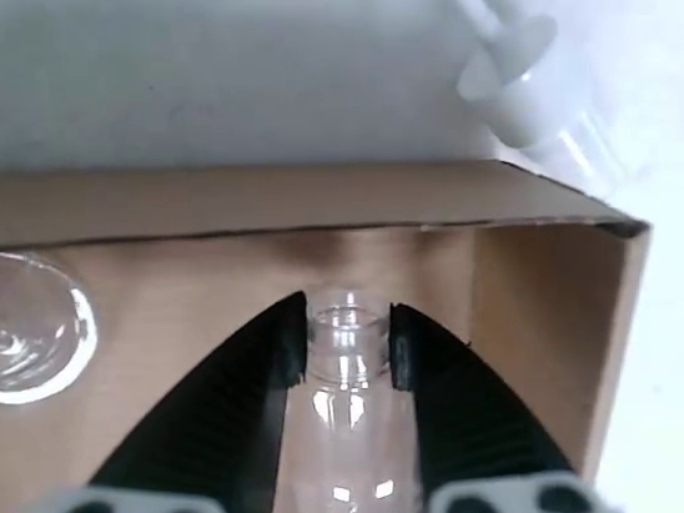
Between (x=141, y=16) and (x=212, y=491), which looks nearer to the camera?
(x=212, y=491)

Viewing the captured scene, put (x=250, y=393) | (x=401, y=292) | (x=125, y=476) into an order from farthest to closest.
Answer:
(x=401, y=292)
(x=250, y=393)
(x=125, y=476)

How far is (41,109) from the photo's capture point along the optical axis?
0.135 meters

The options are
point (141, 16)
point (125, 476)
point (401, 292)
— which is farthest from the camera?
point (401, 292)

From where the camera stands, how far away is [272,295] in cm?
17.1

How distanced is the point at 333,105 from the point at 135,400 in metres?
0.102

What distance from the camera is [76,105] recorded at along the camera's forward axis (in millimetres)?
137

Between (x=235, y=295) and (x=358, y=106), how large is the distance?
6.5 centimetres

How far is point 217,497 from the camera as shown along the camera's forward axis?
3.27 inches

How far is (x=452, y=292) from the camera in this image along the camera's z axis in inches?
7.44

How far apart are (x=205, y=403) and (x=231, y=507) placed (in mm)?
23

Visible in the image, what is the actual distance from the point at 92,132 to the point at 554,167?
13.8 centimetres

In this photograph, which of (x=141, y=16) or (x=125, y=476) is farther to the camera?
(x=141, y=16)

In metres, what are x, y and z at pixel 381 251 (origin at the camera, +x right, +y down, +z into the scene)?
(0.012, -0.002, 0.177)

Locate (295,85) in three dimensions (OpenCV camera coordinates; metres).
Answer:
(-0.012, -0.046, 0.152)

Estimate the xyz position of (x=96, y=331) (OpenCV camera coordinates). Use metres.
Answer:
(-0.067, 0.020, 0.156)

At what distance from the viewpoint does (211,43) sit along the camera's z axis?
142 millimetres

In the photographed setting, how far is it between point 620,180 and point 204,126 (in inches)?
5.50

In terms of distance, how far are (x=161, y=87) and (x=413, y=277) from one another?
9.3cm

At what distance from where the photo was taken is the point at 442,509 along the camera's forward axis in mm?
77

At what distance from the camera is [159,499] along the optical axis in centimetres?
7.9

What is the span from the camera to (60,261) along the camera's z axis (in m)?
0.149
